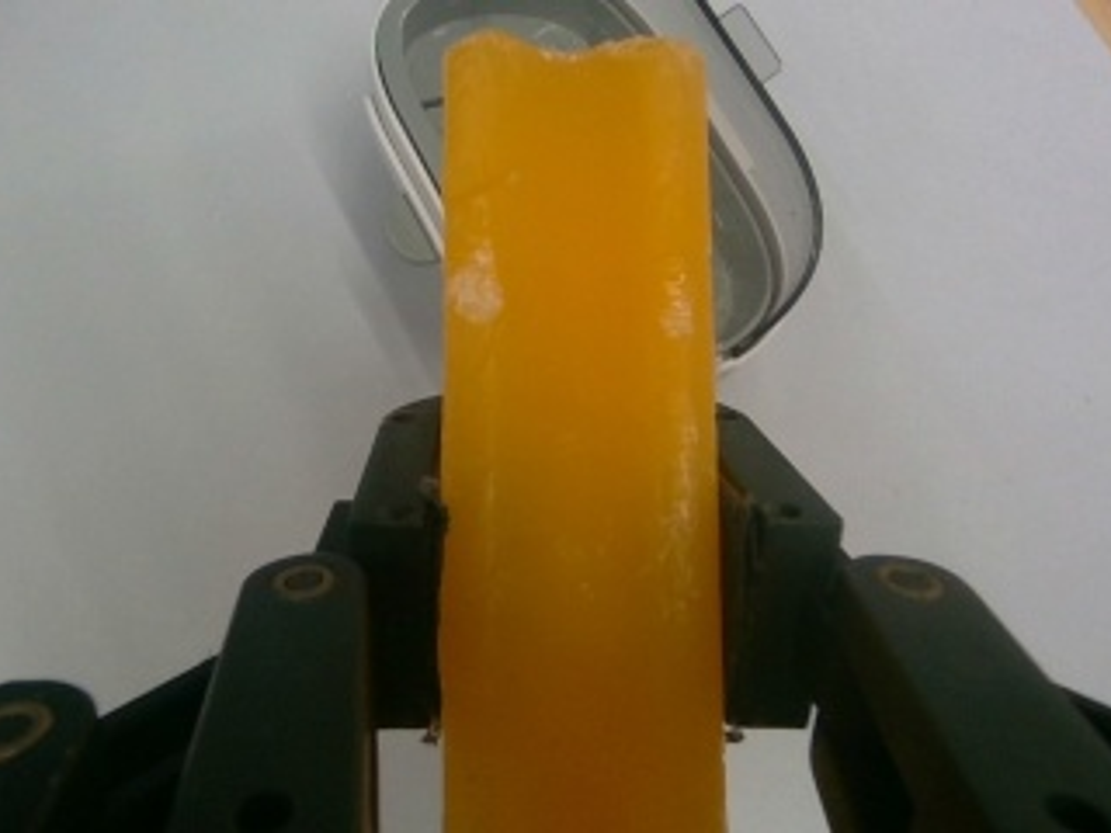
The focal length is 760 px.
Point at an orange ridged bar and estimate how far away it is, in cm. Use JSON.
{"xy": [581, 581], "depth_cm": 7.9}
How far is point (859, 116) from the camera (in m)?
0.251
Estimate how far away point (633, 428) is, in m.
0.081
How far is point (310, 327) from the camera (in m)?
0.224
